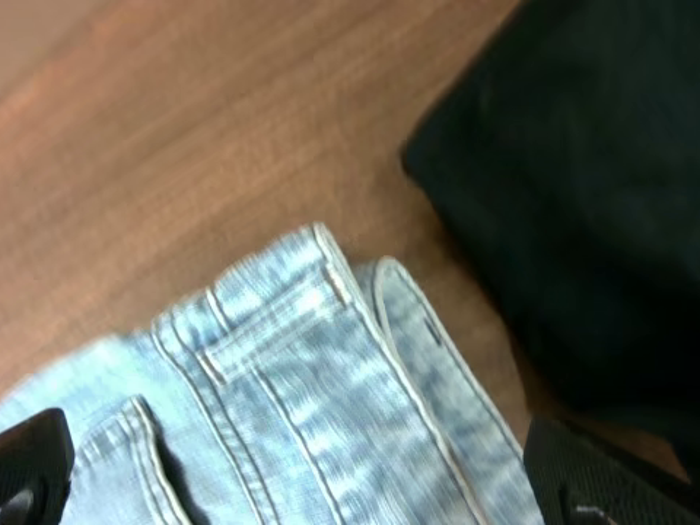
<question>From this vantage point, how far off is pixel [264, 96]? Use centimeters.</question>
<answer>Approximately 23.2 centimeters</answer>
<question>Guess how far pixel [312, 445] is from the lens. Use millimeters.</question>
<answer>Approximately 188 millimeters</answer>
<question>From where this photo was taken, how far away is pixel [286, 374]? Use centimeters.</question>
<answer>Approximately 18.9 centimeters</answer>
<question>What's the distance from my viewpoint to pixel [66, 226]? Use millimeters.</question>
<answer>Approximately 249 millimeters</answer>
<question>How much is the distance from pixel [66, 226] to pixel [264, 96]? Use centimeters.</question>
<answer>Approximately 13.2 centimeters</answer>
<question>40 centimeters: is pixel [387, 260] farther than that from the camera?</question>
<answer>No</answer>
